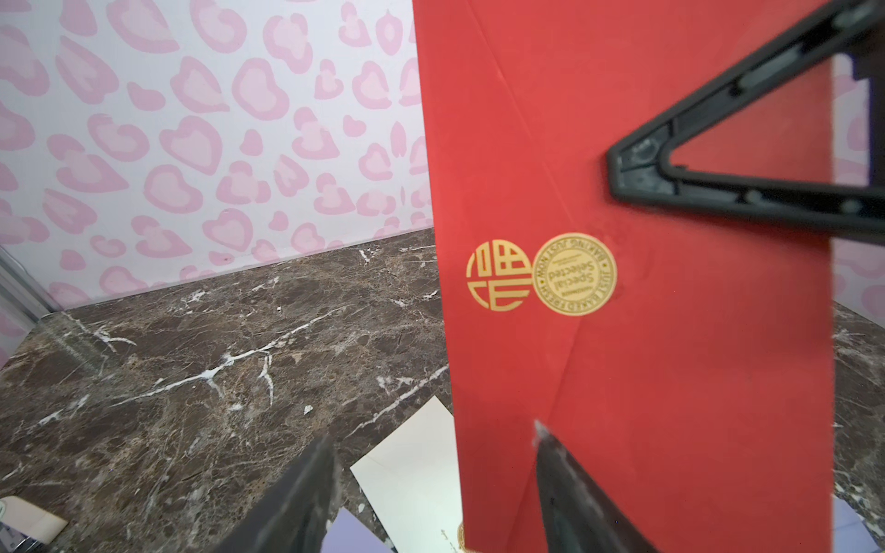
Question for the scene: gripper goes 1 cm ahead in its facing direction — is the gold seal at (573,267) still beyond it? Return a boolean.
true
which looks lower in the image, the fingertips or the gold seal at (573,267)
the fingertips
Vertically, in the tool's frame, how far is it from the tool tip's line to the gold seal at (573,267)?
4.8 cm up
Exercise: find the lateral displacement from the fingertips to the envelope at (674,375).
7.0 cm right
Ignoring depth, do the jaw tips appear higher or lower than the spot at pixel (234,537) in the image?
higher
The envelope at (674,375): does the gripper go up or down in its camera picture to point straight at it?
up
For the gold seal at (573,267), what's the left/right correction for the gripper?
4.3 cm right
